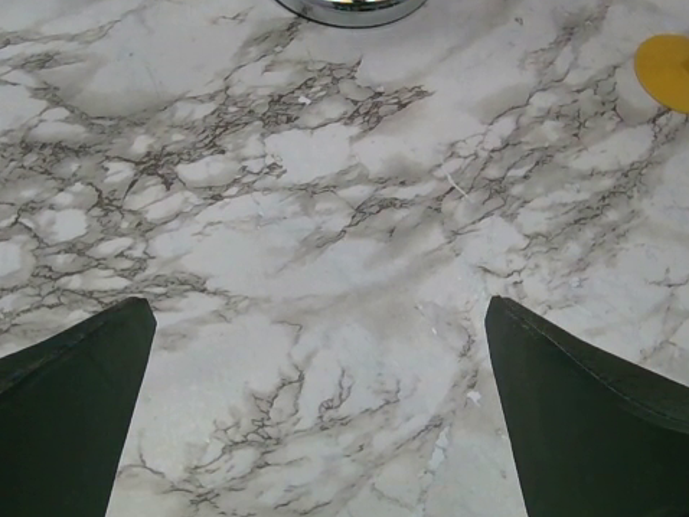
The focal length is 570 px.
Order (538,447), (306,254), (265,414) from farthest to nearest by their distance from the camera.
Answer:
1. (306,254)
2. (265,414)
3. (538,447)

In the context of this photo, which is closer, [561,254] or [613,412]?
[613,412]

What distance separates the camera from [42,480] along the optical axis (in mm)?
96

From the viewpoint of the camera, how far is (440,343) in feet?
1.109

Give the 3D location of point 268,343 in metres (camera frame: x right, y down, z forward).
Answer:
(-0.044, 0.049, 0.329)

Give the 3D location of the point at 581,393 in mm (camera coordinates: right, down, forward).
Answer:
(39, 22, 92)

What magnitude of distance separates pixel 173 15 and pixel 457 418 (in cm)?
33.8

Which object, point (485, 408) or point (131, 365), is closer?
point (131, 365)

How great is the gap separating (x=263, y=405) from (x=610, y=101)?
0.328 m

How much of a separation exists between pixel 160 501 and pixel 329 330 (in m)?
0.127

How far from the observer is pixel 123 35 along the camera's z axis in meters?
0.394

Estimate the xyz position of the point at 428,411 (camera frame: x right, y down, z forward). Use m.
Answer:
(0.048, 0.087, 0.324)

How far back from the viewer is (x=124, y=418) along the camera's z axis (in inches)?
5.21

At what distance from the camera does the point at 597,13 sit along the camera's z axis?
17.46 inches

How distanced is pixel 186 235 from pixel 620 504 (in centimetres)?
30.3

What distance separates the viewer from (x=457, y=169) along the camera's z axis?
0.381 meters

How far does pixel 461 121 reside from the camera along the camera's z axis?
39.4cm

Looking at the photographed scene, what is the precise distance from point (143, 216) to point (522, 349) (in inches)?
11.12

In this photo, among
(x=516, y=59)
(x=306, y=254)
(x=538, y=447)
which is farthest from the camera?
(x=516, y=59)

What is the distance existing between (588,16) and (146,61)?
0.343m

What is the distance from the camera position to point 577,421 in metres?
0.095

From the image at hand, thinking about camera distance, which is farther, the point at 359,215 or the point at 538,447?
the point at 359,215

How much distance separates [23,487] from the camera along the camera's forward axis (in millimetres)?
91
